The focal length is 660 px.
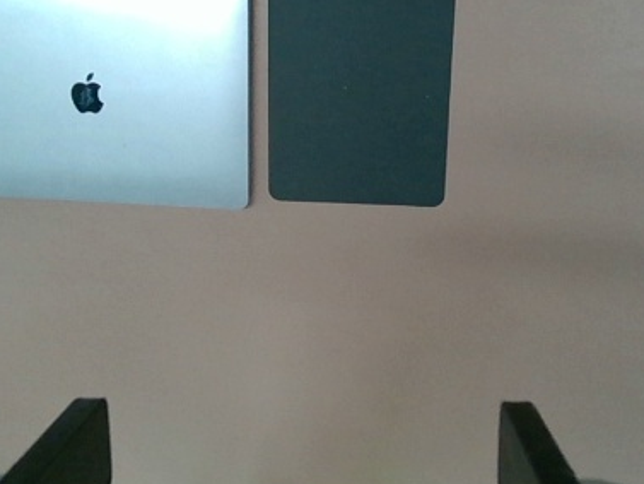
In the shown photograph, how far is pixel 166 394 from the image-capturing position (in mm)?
703

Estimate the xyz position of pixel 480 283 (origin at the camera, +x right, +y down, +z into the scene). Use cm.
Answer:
(15.2, 3.8, 63.2)

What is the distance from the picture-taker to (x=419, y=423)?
685 mm

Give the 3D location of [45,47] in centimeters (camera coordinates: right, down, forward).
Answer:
(-25.1, -17.7, 59.5)

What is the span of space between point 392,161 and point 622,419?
1.141ft

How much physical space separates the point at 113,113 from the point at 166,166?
0.222ft

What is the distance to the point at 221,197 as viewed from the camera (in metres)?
0.62

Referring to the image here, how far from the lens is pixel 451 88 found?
57.8cm

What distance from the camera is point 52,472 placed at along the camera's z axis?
127mm

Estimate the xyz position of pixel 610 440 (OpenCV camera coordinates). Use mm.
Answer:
(290, 198, 670)

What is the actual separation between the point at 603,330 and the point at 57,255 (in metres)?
0.54

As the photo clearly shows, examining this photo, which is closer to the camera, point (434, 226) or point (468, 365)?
point (434, 226)

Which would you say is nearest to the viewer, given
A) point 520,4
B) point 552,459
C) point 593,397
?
point 552,459

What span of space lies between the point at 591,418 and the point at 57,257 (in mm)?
554

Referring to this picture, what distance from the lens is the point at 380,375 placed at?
0.67 m

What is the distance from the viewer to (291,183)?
61.9cm

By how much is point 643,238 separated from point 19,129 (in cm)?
59.1

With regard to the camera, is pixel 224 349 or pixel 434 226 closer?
pixel 434 226

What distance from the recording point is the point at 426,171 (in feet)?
1.98

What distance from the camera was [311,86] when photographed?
58.8 centimetres

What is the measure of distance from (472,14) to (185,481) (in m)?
0.56

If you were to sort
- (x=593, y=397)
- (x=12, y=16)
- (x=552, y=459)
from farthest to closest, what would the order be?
(x=593, y=397), (x=12, y=16), (x=552, y=459)
